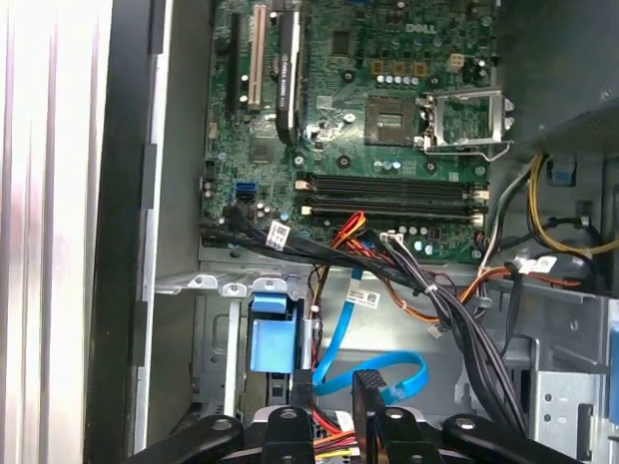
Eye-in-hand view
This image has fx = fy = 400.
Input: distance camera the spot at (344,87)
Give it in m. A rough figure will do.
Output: roughly 0.35 meters
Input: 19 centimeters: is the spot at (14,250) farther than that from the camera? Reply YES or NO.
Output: YES
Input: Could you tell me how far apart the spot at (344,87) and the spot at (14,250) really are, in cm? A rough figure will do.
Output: roughly 34 centimeters
